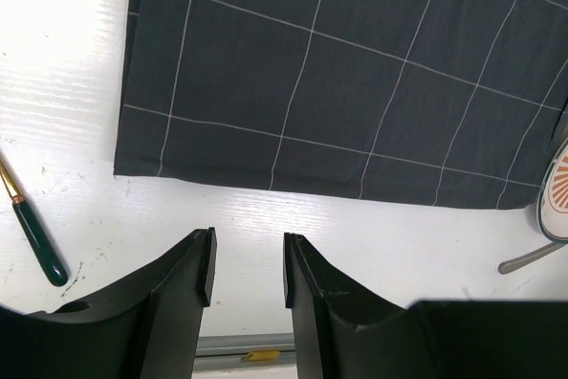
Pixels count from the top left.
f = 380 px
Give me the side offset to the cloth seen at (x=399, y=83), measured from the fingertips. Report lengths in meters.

Right by 0.131 meters.

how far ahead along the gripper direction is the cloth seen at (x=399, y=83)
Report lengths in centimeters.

Around 21.9 centimeters.

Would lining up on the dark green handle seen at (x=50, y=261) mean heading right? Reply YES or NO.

NO.

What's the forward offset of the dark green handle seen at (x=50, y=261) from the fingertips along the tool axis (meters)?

Around 0.072 meters.

